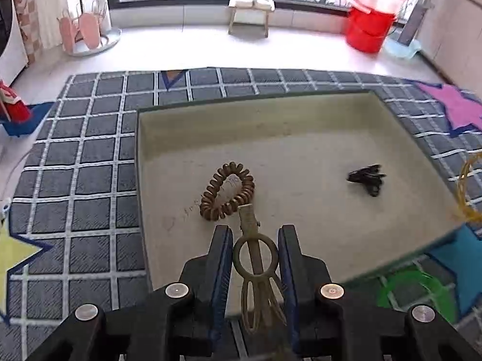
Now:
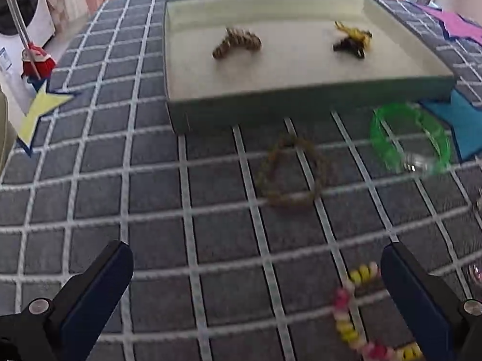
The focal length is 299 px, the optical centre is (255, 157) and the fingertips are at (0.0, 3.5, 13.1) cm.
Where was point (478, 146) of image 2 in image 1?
[478, 291]
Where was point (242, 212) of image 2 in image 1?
out of view
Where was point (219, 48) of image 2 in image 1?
[207, 204]
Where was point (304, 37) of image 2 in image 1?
[303, 167]
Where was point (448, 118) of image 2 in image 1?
[452, 263]
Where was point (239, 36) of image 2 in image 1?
[230, 182]
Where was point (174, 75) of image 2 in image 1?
[153, 237]
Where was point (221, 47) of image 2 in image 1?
[209, 201]
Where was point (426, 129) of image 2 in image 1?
[430, 290]
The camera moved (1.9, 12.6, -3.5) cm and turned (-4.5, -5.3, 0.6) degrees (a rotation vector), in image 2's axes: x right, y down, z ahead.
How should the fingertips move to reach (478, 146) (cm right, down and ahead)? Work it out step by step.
Same point in image 1: (478, 291)
Lens distortion: too large to triangulate
Depth by eye: about 23.6 cm
Right of the camera: about 22.2 cm
Down from the camera: about -1.1 cm
From the fingertips = (right, down, depth) - fingertips = (22.2, -1.1, 23.6) - (0.0, 3.5, 13.1) = (22.2, -4.6, 10.5) cm
Would closing now pinch that exact spot? no
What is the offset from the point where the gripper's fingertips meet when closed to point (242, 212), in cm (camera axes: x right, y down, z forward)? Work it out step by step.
Same point in image 1: out of view, so can't triangulate
Depth by eye: about 18.7 cm
Right of the camera = (x - centre x) * depth / focal length = (242 - 255) * 18.7 / 299 = -0.8 cm
Down from the camera = (y - centre y) * depth / focal length = (212 - 157) * 18.7 / 299 = 3.4 cm
From the fingertips = (right, down, depth) - fingertips = (-0.8, 3.4, 18.7) - (0.0, 3.5, 13.1) = (-0.8, -0.1, 5.6) cm
Would closing now pinch that exact spot? no
